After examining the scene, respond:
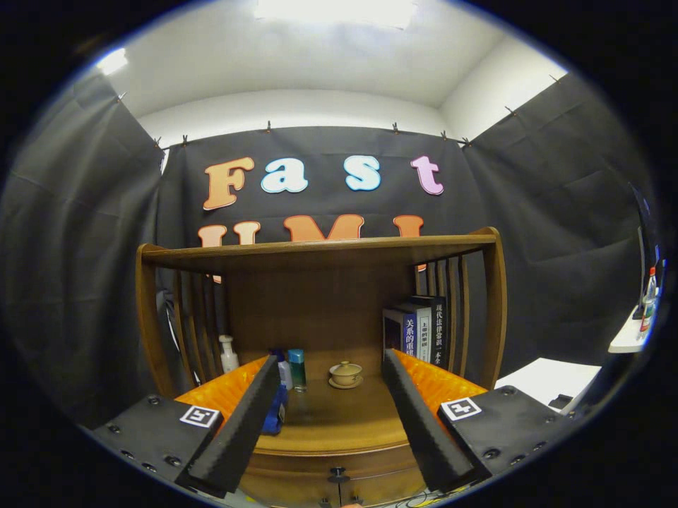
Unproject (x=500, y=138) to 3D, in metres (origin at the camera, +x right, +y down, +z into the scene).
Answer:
(1.151, -0.949, 1.119)

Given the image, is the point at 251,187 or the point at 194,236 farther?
the point at 251,187

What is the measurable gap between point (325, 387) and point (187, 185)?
1.343 meters

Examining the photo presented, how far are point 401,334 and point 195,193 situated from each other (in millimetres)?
1263

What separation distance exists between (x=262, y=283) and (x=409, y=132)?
60.60 inches

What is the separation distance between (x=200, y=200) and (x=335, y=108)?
4.353 feet

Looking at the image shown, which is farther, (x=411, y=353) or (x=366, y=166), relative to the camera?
(x=366, y=166)

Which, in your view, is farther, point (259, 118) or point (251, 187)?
point (259, 118)

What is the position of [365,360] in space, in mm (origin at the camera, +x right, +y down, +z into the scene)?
(82, 360, 617)

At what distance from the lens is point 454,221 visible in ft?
3.966

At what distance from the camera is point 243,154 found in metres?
1.189

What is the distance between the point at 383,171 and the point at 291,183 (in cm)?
53.0

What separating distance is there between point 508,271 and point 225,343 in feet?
4.560

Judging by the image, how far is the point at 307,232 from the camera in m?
1.050

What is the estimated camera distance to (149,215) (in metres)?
0.928

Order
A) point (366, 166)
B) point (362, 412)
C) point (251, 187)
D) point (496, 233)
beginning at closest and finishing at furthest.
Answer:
1. point (496, 233)
2. point (362, 412)
3. point (251, 187)
4. point (366, 166)

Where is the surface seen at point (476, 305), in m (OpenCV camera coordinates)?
(0.735, 0.305, 1.045)

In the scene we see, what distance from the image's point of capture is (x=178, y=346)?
0.919m

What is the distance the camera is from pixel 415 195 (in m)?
1.218

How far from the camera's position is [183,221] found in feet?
3.373

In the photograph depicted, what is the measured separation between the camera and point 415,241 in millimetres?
310

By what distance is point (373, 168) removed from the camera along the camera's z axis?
1.239 meters

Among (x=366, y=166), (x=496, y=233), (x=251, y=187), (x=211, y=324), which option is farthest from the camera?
(x=366, y=166)
